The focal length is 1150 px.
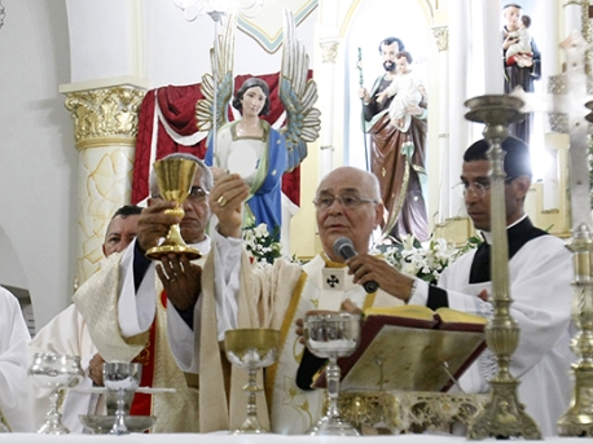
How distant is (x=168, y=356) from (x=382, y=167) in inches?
201

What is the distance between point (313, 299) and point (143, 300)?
58cm

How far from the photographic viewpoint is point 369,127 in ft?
29.5

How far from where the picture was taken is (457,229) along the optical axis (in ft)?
27.5

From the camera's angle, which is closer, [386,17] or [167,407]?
[167,407]

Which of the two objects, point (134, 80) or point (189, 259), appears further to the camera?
point (134, 80)

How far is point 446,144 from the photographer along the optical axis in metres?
8.59

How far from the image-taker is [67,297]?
36.5 ft

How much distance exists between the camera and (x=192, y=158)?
314 centimetres

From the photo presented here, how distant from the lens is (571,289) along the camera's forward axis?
11.1ft

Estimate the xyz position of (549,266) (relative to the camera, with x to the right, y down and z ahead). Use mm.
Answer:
(762, 133, 3522)

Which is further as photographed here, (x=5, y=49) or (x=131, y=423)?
(x=5, y=49)

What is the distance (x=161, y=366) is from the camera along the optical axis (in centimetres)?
400

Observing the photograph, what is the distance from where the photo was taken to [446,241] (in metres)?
8.24

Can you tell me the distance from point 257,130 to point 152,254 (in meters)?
1.67

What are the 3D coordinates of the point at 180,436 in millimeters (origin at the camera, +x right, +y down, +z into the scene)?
(-248, 460, 2465)

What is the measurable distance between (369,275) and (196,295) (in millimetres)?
871

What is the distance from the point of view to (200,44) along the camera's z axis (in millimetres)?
10728

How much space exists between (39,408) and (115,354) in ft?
5.31

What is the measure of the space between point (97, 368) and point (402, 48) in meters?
5.14

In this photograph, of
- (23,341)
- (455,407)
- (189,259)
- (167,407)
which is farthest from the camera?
(23,341)

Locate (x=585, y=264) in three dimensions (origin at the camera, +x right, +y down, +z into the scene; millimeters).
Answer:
(761, 112, 3083)

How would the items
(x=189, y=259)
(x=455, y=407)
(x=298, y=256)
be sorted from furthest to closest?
(x=298, y=256)
(x=189, y=259)
(x=455, y=407)
